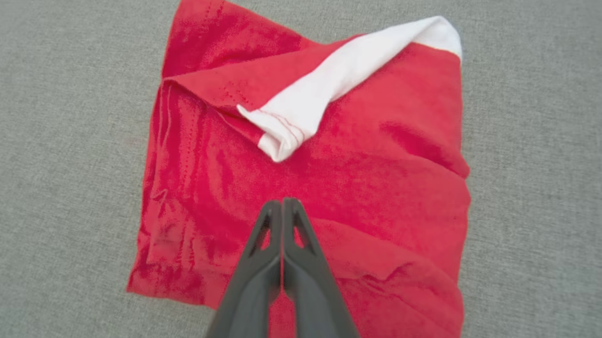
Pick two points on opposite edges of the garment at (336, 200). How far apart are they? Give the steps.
True size ≈ 15.2 cm
Endpoints: (144, 174), (466, 218)
Apparent size = √((466 - 144)² + (218 - 174)²) = 325 px
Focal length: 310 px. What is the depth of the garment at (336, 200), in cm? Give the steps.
Distance = focal length × true size / apparent size = 310 × 15.2 / 325 = 14.5 cm
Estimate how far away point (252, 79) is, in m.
0.14
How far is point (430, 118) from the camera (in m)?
0.15
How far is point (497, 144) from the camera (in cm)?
17.8
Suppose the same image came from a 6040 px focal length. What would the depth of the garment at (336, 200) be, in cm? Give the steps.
Distance = focal length × true size / apparent size = 6040 × 15.2 / 325 = 282.5 cm
